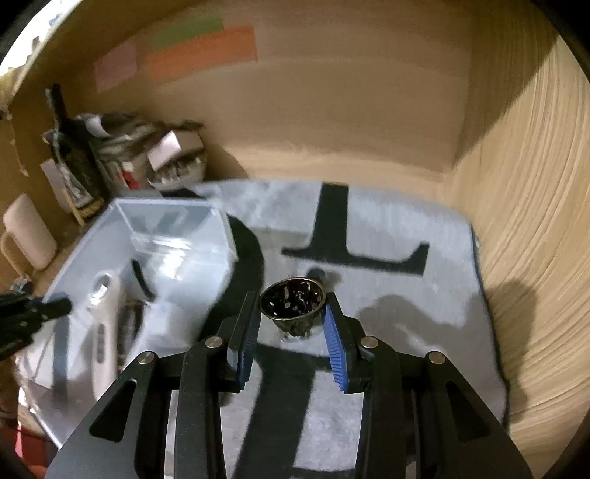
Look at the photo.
> I wonder if the surface at [382, 65] is further away from the camera than the surface at [264, 140].
No
> Taking 11 centimeters as the threshold, is the surface at [177, 69] beyond it from the camera?
Yes
> In this picture, how far from the camera is the surface at [131, 339]? Roughly is fine.
Roughly 17 centimeters
> Which sits further from the lens, the surface at [288, 241] or the surface at [441, 315]?
The surface at [288, 241]
> From the surface at [382, 65], how far is the surface at [288, 241]? Roughly is fine.
Roughly 28 centimeters
> Checking: how far is the surface at [262, 241] from my camera right now? Roughly is fine.
Roughly 27 centimeters
